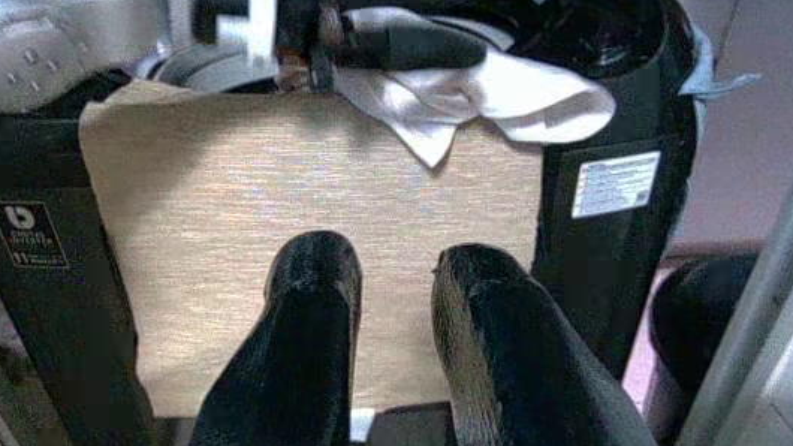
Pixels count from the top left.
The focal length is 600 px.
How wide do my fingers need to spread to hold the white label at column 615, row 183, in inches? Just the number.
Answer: 2.3
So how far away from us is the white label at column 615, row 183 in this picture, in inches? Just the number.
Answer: 16.8
